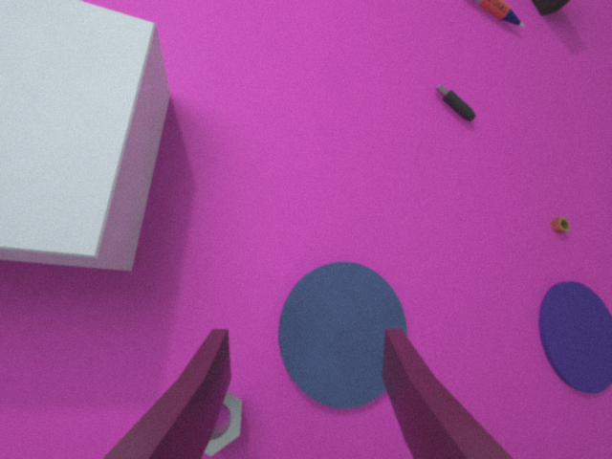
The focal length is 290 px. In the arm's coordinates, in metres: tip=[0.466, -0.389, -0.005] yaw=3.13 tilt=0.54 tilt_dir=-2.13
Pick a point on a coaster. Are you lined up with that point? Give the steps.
Coaster: at (338, 333)
Going straight down, the gripper lands at: (278, 338)
Gap right in the picture ≈ 0.038 m
Gap up in the picture ≈ 0.001 m
Picture right, in the arm's axes = (cos(yaw), sin(yaw)) = (cos(3.13), sin(3.13)) = (-1.000, 0.012)
Picture up, in the arm's axes = (-sin(yaw), cos(yaw)) = (-0.012, -1.000)
Move = gap right · picture right + gap up · picture up = 0.038 · (-1.000, 0.012) + 0.001 · (-0.012, -1.000) = (-0.038, -0.001) m
Goal = tip + move = (0.466, -0.389) + (-0.038, -0.001) = (0.428, -0.390) m
Distance to move = √((-0.038)² + (-0.001)²) = 0.038 m
Lined up (within 0.02 m)? 0.038 ≥ 0.02, so no
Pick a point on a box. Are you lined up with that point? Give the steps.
Box: at (76, 131)
Going straight down, the gripper lands at: (278, 338)
Gap right in the picture ≈ -0.094 m
Gap up in the picture ≈ 0.087 m
Picture right, in the arm's axes = (cos(yaw), sin(yaw)) = (cos(3.13), sin(3.13)) = (-1.000, 0.012)
Picture up, in the arm's axes = (-sin(yaw), cos(yaw)) = (-0.012, -1.000)
Move = gap right · picture right + gap up · picture up = -0.094 · (-1.000, 0.012) + 0.087 · (-0.012, -1.000) = (0.093, -0.088) m
Goal = tip + move = (0.466, -0.389) + (0.093, -0.088) = (0.559, -0.477) m
Distance to move = √(0.093² + (-0.088)²) = 0.128 m
Lined up (within 0.02 m)? 0.128 ≥ 0.02, so no
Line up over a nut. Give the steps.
Nut: at (560, 225)
Going straight down, the gripper lands at: (278, 338)
Gap right in the picture ≈ 0.252 m
Gap up in the picture ≈ 0.085 m
Picture right, in the arm's axes = (cos(yaw), sin(yaw)) = (cos(3.13), sin(3.13)) = (-1.000, 0.012)
Picture up, in the arm's axes = (-sin(yaw), cos(yaw)) = (-0.012, -1.000)
Move = gap right · picture right + gap up · picture up = 0.252 · (-1.000, 0.012) + 0.085 · (-0.012, -1.000) = (-0.253, -0.082) m
Goal = tip + move = (0.466, -0.389) + (-0.253, -0.082) = (0.213, -0.471) m
Distance to move = √((-0.253)² + (-0.082)²) = 0.266 m
Lined up before moving (within 0.02 m)? 0.266 ≥ 0.02, so no
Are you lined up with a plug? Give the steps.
Plug: at (456, 103)
Going straight down, the gripper lands at: (278, 338)
Gap right in the picture ≈ 0.152 m
Gap up in the picture ≈ 0.186 m
Picture right, in the arm's axes = (cos(yaw), sin(yaw)) = (cos(3.13), sin(3.13)) = (-1.000, 0.012)
Picture up, in the arm's axes = (-sin(yaw), cos(yaw)) = (-0.012, -1.000)
Move = gap right · picture right + gap up · picture up = 0.152 · (-1.000, 0.012) + 0.186 · (-0.012, -1.000) = (-0.154, -0.184) m
Goal = tip + move = (0.466, -0.389) + (-0.154, -0.184) = (0.312, -0.573) m
Distance to move = √((-0.154)² + (-0.184)²) = 0.240 m
Lined up (within 0.02 m)? 0.240 ≥ 0.02, so no
